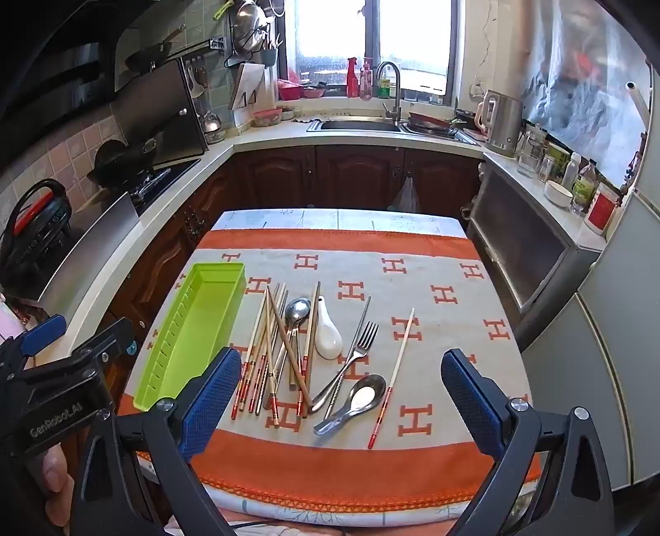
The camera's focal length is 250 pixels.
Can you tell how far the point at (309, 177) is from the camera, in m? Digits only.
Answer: 1.019
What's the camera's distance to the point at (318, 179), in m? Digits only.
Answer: 1.026
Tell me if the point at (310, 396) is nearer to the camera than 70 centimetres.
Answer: yes
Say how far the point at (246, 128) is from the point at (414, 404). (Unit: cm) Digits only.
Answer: 135.9
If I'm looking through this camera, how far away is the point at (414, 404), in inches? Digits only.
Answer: 12.4
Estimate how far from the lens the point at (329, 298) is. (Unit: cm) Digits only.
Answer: 45.0
